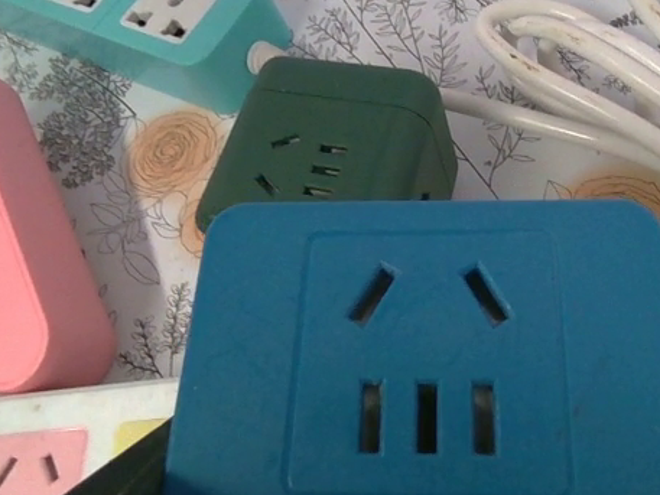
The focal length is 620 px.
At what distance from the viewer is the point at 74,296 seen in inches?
8.54

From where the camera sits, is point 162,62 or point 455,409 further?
point 162,62

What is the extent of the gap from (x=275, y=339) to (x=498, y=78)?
0.593 ft

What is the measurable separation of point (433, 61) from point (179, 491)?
0.200 metres

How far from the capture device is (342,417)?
0.232 ft

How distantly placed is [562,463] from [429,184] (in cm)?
11.3

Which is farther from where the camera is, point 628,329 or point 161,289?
point 161,289

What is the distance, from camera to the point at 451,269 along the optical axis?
0.075 metres

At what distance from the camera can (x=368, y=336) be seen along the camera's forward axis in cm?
7.4

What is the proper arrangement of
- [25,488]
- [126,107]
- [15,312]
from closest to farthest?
[25,488] → [15,312] → [126,107]

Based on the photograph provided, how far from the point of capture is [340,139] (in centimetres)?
16.4

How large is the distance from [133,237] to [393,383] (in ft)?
0.637

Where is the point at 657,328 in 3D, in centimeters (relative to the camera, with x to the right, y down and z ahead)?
(3.8, 0.9, 6.7)

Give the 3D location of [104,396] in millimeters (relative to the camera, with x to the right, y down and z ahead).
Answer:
(-62, 41, 188)

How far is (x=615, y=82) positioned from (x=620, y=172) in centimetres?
3.6

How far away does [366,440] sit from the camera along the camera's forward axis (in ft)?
0.232

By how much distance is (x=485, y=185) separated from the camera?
0.686ft

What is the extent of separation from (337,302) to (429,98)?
105mm

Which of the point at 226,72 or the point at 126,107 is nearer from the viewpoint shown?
the point at 226,72

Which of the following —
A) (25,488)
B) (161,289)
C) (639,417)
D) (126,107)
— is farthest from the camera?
(126,107)

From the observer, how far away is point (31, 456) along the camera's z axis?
188mm

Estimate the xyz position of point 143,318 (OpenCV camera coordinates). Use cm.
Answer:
(-6.4, 2.4, 23.1)

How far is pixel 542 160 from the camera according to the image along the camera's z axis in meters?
0.206
